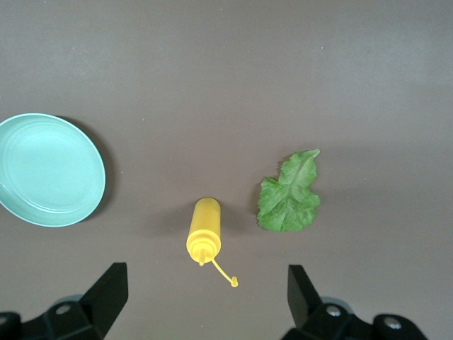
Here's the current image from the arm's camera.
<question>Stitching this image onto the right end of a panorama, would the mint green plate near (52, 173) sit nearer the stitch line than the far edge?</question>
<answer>yes</answer>
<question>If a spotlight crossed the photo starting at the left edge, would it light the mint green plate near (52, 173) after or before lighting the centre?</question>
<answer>before</answer>
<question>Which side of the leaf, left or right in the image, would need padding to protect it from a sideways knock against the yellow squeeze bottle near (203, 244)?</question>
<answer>left</answer>
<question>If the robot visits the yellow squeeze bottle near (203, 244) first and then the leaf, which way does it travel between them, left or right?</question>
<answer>right</answer>
